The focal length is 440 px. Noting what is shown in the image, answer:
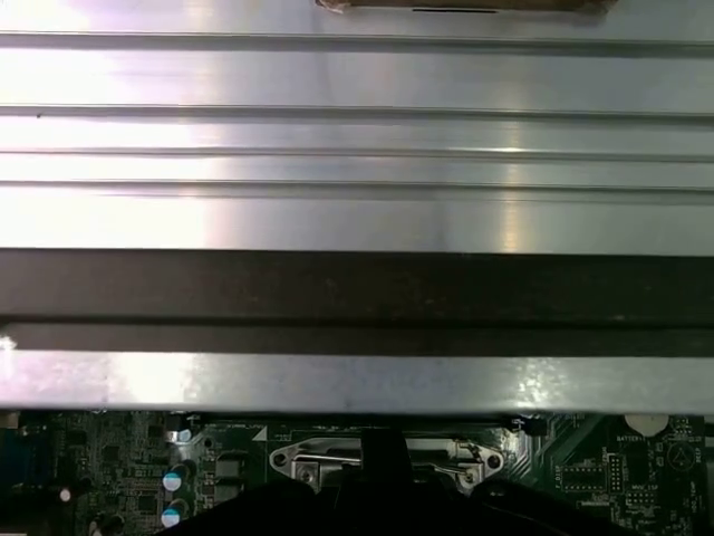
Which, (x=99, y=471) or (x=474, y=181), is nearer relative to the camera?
(x=99, y=471)

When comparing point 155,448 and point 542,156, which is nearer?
point 155,448

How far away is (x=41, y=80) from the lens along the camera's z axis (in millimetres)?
232

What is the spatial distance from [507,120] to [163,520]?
251 mm

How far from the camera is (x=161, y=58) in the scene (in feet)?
0.765

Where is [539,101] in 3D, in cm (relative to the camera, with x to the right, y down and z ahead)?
(9.7, -9.2, 23.4)

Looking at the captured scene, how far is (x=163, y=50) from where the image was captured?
233 millimetres

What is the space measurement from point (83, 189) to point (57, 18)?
91 mm

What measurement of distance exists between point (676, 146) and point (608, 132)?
0.037 metres

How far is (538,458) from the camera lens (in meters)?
0.194

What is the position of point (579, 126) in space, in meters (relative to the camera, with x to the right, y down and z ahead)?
(0.119, -0.078, 0.234)

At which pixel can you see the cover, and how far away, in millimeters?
(292, 458), 192 millimeters

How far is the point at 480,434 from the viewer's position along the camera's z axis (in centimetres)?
19.5

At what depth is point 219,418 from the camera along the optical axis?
0.635 feet

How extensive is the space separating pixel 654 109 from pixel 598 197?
0.056 m

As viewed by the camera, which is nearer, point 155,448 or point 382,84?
point 155,448

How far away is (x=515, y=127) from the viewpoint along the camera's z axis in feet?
0.769

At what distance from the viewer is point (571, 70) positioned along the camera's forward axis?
0.771 ft
